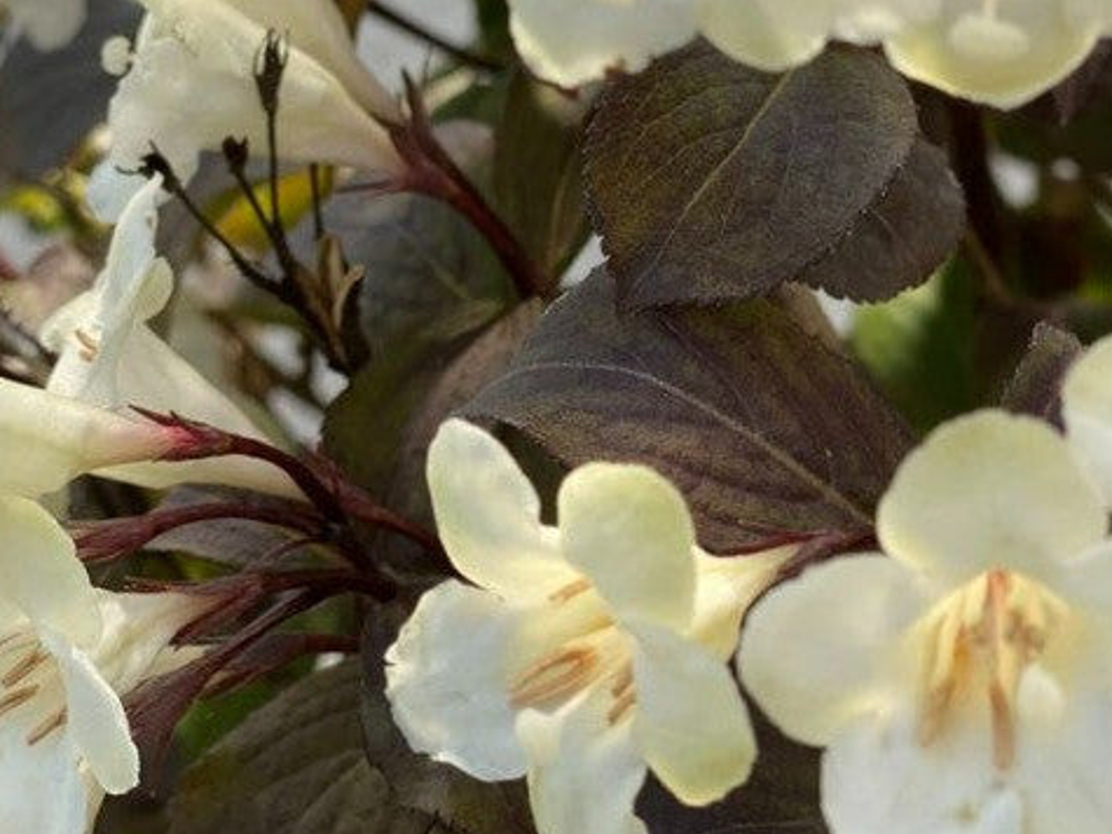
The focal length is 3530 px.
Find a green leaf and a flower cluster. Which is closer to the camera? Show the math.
Green leaf: pixel (710, 411), depth ≈ 25.0 cm
Flower cluster: pixel (970, 598), depth ≈ 21.8 cm
Depths: 21.8 < 25.0
Answer: flower cluster
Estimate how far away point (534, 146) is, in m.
0.325
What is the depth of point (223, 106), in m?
0.275
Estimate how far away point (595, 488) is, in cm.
21.0
